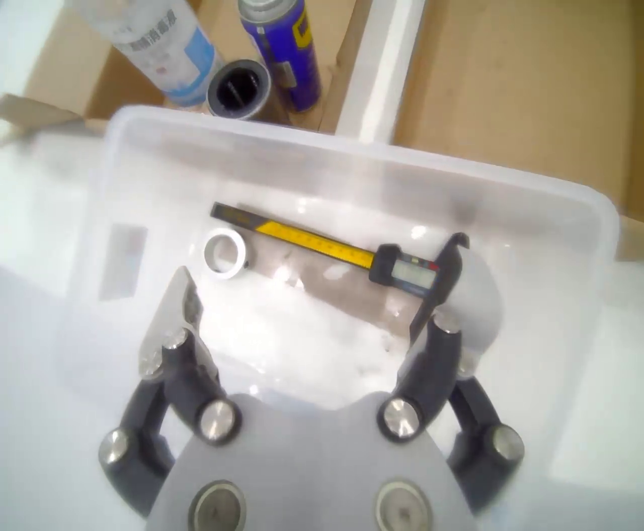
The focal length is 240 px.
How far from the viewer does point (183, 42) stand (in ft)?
0.561

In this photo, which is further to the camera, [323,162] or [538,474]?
[538,474]

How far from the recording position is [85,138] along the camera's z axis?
0.284m

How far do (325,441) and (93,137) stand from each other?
1.331 ft

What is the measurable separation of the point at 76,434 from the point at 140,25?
1.447 feet

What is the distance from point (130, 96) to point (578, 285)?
1.474 feet

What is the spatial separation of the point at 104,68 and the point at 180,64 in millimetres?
94

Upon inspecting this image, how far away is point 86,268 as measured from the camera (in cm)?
15.9

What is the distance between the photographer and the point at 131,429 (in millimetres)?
66

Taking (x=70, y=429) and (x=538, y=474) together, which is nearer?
(x=538, y=474)

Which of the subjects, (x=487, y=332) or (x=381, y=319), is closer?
(x=487, y=332)

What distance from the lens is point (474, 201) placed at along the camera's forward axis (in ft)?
0.489

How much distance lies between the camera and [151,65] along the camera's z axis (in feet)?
0.577

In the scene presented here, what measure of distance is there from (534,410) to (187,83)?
1.324ft

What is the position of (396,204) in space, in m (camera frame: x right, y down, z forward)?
(0.070, -0.046, 0.214)

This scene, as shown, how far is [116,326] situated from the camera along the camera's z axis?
0.643 ft

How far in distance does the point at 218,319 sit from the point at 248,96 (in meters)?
0.199

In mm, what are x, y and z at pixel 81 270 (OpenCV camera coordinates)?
(-160, 10, 157)

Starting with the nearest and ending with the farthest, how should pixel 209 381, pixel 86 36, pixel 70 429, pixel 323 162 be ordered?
pixel 209 381, pixel 323 162, pixel 86 36, pixel 70 429

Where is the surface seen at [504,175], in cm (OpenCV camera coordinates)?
(9.1, -3.9, 11.3)

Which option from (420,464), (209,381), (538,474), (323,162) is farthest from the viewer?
(538,474)

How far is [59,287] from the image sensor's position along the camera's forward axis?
0.908ft

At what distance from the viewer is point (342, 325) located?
21.7cm
